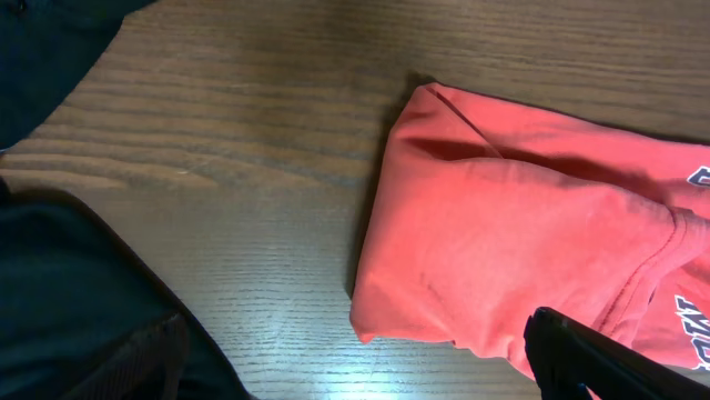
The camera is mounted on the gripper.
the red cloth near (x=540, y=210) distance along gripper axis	0.130 m
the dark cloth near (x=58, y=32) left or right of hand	left
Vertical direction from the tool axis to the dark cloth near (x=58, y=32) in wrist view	up
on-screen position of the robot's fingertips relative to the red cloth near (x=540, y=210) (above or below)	below
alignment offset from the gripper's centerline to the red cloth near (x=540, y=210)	0.116 m to the right / 0.033 m down
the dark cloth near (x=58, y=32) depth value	0.223 m
